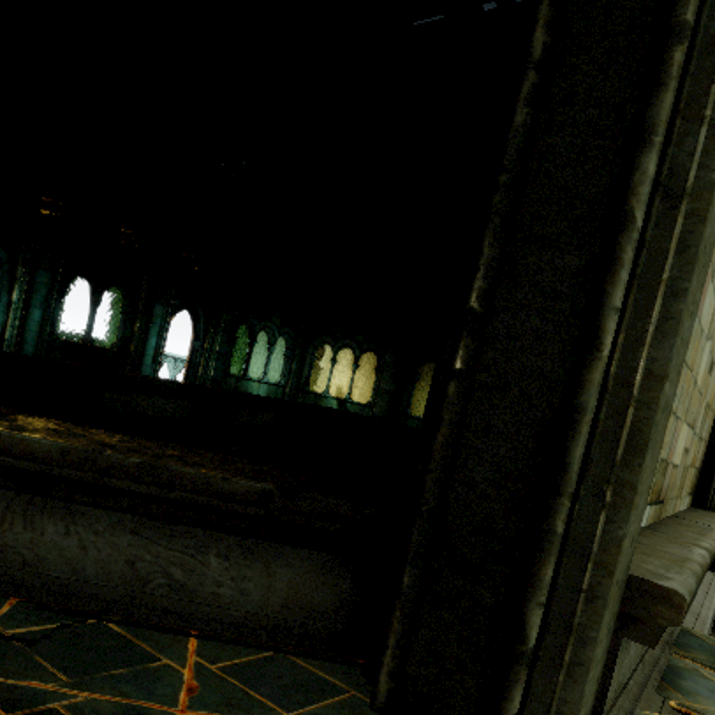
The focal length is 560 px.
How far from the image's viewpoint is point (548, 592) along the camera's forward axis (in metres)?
2.31

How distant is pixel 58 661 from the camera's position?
84.7 inches

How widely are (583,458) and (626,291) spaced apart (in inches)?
26.4

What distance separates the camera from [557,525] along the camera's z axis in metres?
2.25

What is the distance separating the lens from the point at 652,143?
235 centimetres

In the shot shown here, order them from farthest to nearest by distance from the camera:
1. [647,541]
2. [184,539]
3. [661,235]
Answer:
[647,541]
[184,539]
[661,235]

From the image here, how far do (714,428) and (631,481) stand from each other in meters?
7.77

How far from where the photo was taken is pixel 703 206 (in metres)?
2.42

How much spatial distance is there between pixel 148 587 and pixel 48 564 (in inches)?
21.4

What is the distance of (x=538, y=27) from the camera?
2.68 m

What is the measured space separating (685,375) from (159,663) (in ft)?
15.4

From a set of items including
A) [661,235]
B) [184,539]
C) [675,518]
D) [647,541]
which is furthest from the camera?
[675,518]

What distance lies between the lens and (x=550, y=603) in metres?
2.29

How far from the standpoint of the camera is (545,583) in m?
2.24

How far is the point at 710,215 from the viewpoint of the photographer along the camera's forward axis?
2.50 metres

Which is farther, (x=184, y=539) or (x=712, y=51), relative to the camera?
(x=184, y=539)

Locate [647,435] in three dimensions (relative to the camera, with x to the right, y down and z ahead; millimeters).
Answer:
(1103, 329, 2360)

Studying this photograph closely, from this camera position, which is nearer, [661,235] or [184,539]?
[661,235]

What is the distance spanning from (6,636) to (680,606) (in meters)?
3.05

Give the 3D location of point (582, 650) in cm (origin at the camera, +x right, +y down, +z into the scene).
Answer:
(88, 119, 231)

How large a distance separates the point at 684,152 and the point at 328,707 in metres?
2.72

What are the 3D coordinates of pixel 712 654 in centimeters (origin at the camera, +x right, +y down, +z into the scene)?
(276, 240, 471)
